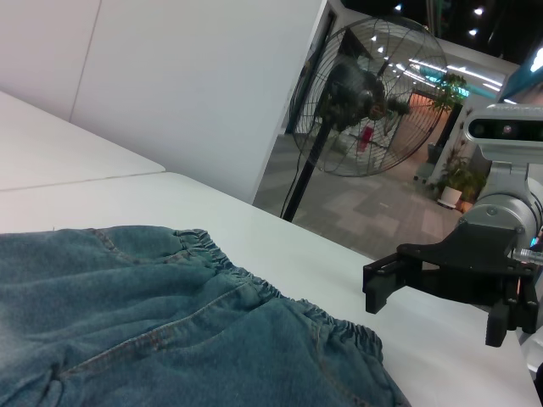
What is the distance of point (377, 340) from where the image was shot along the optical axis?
17.73 inches

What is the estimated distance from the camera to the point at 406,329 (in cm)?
56.5

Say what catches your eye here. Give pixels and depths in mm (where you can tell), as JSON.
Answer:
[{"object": "standing fan", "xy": [365, 85]}, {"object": "waist", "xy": [254, 284], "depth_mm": 468}]

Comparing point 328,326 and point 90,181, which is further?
point 90,181

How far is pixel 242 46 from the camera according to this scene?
86.8cm

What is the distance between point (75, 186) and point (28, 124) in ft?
0.899

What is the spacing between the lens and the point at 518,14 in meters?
4.529

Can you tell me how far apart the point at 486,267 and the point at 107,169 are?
55.2cm

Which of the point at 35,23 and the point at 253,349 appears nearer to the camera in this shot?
the point at 253,349

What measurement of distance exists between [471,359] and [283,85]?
51.5cm

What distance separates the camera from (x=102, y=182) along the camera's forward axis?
0.682 m

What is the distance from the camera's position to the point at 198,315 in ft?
1.312

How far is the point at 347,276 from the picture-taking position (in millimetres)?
662

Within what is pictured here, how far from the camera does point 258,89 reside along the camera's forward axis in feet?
2.862

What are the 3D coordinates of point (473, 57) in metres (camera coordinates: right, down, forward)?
(1.865, -1.344, 4.704)

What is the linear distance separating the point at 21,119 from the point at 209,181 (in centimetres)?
31.8

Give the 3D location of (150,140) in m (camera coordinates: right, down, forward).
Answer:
(-0.209, -0.119, 0.936)
